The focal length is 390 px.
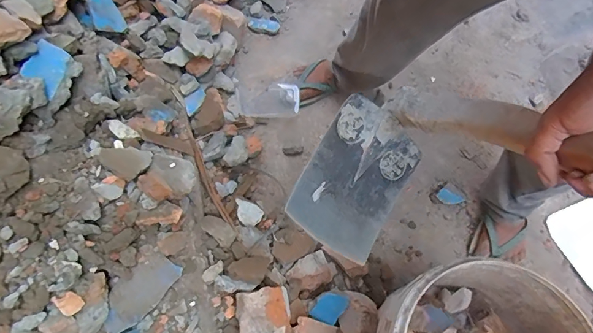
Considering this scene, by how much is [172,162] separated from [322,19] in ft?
2.268

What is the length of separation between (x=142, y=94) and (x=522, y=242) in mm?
965

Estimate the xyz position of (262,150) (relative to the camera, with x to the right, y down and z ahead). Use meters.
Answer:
(-0.093, -0.044, 1.053)

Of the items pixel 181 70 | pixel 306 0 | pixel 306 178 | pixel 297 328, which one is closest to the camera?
pixel 306 178

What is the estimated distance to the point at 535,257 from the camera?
0.960 meters

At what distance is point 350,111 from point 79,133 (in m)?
0.514

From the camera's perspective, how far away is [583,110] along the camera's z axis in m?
0.286

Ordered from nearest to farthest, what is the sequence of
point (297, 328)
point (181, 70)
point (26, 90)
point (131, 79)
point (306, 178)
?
point (306, 178) → point (26, 90) → point (297, 328) → point (131, 79) → point (181, 70)

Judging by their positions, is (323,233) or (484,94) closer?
(323,233)

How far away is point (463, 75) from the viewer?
1.125 meters

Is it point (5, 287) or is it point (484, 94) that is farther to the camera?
point (484, 94)

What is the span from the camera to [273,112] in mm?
1066

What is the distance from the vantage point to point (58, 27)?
0.799 m

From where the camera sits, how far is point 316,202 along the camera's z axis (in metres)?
0.568

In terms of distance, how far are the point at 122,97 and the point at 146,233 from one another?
315 millimetres

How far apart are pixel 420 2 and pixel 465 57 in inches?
25.10

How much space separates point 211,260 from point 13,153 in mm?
435

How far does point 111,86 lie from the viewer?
85.5cm

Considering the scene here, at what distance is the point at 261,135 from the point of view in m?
1.061

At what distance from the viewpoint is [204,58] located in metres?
0.979

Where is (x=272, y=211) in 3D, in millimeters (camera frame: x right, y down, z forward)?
(-61, 114, 1001)

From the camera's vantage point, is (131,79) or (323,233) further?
(131,79)

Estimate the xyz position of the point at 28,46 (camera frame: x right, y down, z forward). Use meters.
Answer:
(-0.474, -0.213, 0.681)
